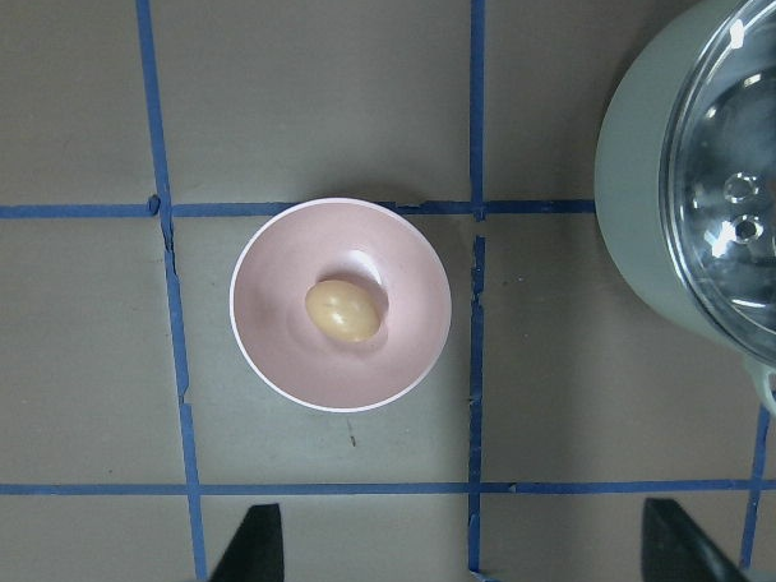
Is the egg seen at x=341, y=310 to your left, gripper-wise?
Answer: yes
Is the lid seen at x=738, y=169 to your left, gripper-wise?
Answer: no
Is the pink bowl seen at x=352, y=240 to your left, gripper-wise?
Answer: yes
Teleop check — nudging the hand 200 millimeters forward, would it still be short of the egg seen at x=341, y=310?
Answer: yes
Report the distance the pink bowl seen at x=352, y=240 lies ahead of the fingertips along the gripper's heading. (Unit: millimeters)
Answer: I'd say 294 millimeters.
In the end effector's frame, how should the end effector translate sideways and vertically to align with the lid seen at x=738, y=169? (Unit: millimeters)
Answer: Shift 209 millimeters to the right and 124 millimeters up.
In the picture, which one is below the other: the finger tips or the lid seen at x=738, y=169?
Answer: In the picture, the finger tips are below the lid seen at x=738, y=169.
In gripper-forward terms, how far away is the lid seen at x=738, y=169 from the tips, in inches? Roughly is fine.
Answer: That'd be 10 inches.
